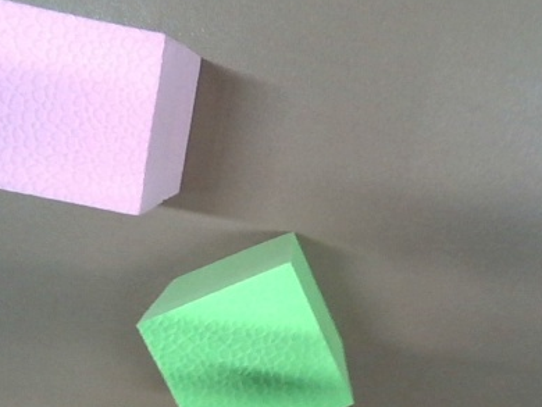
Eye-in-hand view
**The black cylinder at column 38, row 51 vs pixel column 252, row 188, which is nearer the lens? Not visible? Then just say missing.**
missing

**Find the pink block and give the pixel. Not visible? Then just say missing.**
column 74, row 107

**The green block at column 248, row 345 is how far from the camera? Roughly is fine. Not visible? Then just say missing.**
Along the camera's viewing axis, the green block at column 248, row 345 is 193mm out.

